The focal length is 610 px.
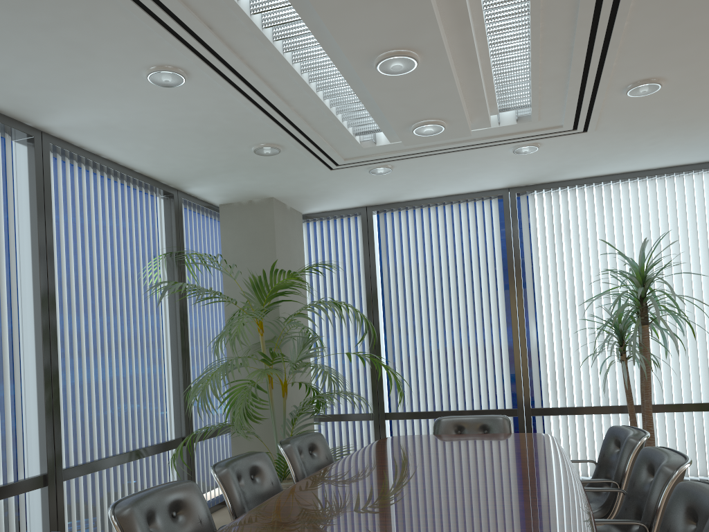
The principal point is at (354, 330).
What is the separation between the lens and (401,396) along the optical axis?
5.56m

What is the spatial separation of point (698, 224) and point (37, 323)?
228 inches

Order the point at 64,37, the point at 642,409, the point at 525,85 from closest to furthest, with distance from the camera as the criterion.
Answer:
the point at 64,37
the point at 525,85
the point at 642,409

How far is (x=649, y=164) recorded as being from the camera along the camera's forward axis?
572 centimetres

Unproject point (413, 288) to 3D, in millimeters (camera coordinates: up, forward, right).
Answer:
(462, 6648, 645)

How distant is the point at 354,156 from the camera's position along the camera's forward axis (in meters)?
4.99

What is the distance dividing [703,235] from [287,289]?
4.08 meters

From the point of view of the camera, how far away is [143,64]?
3253 millimetres

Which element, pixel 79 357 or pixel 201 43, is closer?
pixel 201 43

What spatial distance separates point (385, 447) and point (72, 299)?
2.48 m

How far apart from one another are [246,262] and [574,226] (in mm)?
3331

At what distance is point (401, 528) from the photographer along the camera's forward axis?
235cm

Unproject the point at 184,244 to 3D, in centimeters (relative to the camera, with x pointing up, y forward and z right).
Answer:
(83, 585, -163)

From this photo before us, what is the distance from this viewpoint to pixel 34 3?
2660 mm

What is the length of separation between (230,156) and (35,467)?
264 cm

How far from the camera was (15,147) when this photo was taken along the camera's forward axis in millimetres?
4036

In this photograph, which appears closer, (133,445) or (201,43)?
(201,43)

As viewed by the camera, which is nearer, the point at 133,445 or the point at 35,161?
the point at 35,161

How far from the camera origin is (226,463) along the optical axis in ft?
11.3

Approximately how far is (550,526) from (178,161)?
12.9 feet

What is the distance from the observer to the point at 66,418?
4.31 meters

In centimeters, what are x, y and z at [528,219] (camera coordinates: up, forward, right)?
(115, 635, 181)

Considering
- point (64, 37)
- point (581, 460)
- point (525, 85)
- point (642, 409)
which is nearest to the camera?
point (64, 37)
